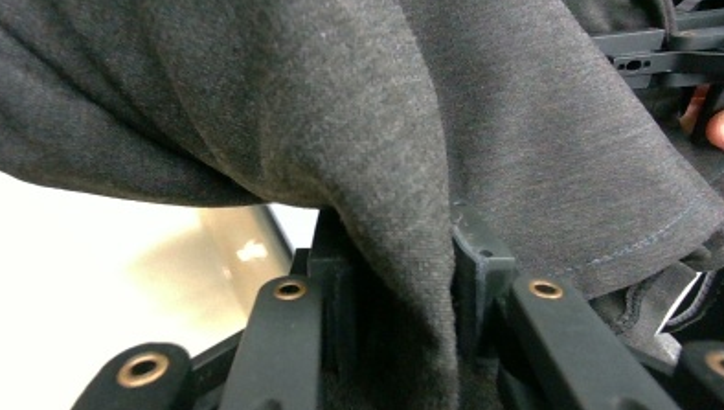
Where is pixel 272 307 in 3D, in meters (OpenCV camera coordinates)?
(-0.014, 0.017, 0.064)

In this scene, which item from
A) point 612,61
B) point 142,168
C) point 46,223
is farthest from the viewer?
point 46,223

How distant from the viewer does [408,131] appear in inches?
2.61

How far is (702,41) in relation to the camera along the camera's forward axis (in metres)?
0.148

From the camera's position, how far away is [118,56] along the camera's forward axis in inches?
3.16

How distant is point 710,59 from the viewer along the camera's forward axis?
0.146 meters

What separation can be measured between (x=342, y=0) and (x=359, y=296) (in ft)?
0.171

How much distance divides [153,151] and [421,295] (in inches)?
2.75

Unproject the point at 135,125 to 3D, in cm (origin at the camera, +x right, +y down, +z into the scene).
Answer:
(-5.2, -1.8, 9.0)

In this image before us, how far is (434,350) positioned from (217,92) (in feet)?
0.199

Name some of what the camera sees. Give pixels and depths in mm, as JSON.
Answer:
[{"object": "cloth", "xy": [339, 135], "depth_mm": 63}]

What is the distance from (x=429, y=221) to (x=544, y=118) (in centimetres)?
5.5

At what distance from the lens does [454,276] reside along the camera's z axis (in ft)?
0.248

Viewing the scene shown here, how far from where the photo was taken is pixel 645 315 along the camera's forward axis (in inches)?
5.81

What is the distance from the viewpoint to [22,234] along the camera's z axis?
22.9 cm

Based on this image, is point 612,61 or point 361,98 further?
point 612,61

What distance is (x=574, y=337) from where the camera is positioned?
0.182 feet

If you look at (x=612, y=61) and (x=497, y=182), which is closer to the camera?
(x=497, y=182)
